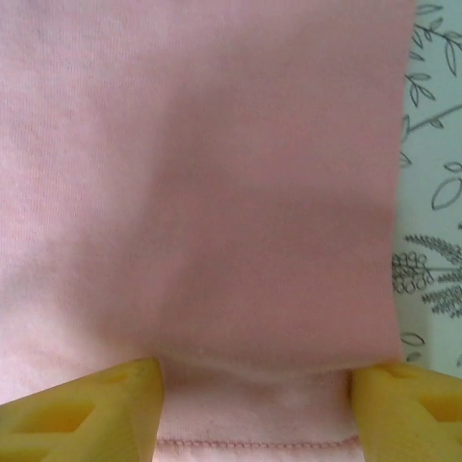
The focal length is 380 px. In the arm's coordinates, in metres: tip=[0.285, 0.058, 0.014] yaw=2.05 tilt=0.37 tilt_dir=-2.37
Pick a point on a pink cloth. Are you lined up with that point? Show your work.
Pink cloth: at (168, 172)
Where the gripper would land: (256, 373)
Gap right in the picture ≈ -0.020 m
Gap up in the picture ≈ 0.050 m
Picture right, in the arm's axes = (cos(yaw), sin(yaw)) = (cos(2.05), sin(2.05)) = (-0.461, 0.887)
Picture up, in the arm's axes = (-sin(yaw), cos(yaw)) = (-0.887, -0.461)
Move = gap right × picture right + gap up × picture up = -0.020 × (-0.461, 0.887) + 0.050 × (-0.887, -0.461) = (-0.035, -0.041) m
New position = tip + move = (0.285, 0.058) + (-0.035, -0.041) = (0.250, 0.017) m
Length of the move = √((-0.035)² + (-0.041)²) = 0.054 m
Lined up (within 0.02 m)? 0.054 ≥ 0.02, so no
